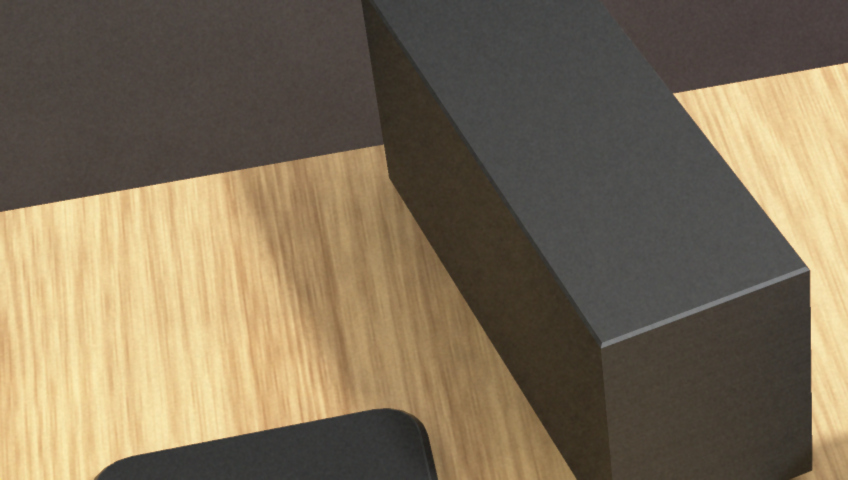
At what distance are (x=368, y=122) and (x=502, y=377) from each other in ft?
0.936

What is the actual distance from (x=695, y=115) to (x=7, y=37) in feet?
0.866

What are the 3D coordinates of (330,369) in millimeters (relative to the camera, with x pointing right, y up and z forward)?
(-21, -30, 608)

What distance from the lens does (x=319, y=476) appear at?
57.3 centimetres

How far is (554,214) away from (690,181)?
0.029 meters

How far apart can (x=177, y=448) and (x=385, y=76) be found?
101 mm

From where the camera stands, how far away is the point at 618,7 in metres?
0.857

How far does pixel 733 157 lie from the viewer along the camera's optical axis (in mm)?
645

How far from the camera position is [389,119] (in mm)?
629

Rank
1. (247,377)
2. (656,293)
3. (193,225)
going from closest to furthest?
(656,293) → (247,377) → (193,225)

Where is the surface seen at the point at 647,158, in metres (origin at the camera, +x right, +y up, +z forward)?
(0.047, 0.017, 0.557)

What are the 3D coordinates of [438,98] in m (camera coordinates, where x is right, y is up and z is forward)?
(0.003, 0.031, 0.578)

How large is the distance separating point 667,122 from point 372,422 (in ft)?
0.302

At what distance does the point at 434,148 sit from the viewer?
59.5cm

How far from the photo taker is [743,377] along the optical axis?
21.31 inches

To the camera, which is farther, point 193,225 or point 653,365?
point 193,225

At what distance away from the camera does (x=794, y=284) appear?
1.737 ft

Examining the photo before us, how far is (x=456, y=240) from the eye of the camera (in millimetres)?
606

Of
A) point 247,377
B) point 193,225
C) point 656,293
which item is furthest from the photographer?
point 193,225

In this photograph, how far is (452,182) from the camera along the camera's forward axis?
1.936 feet

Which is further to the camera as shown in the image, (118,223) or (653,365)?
(118,223)

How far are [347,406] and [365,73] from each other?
0.277m

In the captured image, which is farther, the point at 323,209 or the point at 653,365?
the point at 323,209
